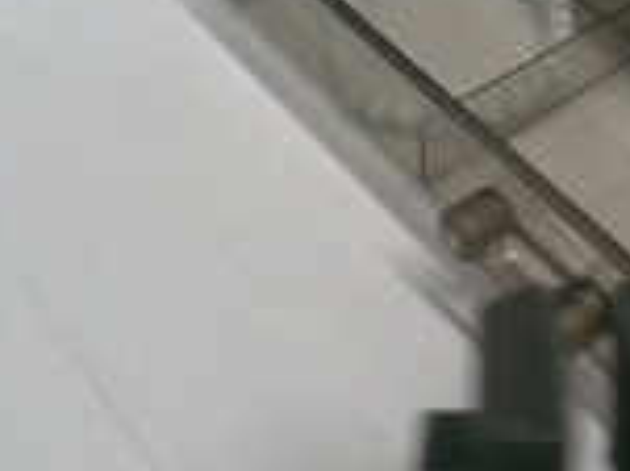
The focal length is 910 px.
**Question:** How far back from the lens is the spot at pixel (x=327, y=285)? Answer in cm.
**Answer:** 17 centimeters

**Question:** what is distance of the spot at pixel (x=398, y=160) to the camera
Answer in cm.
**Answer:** 19 centimeters

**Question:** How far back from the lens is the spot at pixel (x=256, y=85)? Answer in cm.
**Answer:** 21 centimeters

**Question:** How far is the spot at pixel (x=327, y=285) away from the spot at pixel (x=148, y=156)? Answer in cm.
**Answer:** 5 centimeters

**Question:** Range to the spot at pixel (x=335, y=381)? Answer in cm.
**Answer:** 16 centimeters

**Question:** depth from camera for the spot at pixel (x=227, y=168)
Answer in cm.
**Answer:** 19 centimeters

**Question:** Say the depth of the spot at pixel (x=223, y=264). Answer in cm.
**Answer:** 18 centimeters

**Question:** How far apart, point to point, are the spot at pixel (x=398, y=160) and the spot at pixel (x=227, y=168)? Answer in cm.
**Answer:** 3 centimeters

